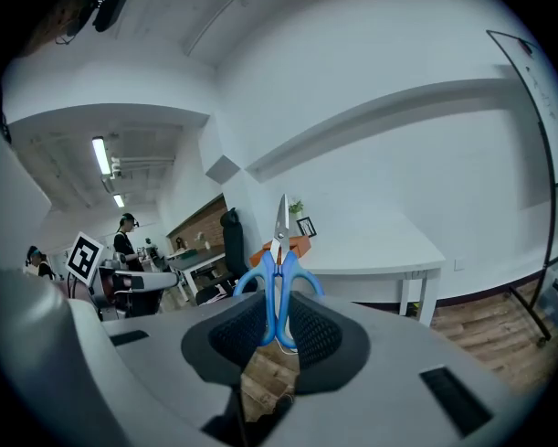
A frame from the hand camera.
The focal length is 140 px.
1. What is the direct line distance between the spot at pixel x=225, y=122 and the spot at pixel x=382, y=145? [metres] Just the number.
1.65
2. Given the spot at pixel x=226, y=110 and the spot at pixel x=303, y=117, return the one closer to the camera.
spot at pixel x=303, y=117
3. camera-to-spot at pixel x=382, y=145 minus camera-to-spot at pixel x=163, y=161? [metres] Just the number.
-1.95
